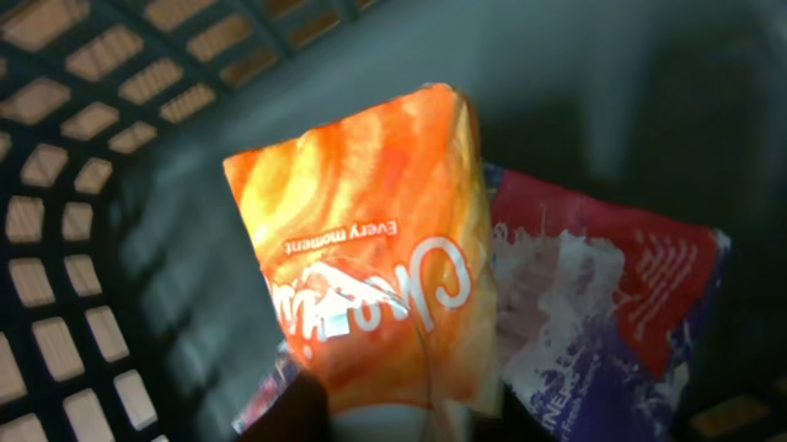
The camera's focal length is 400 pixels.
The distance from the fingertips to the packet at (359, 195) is 4 centimetres.
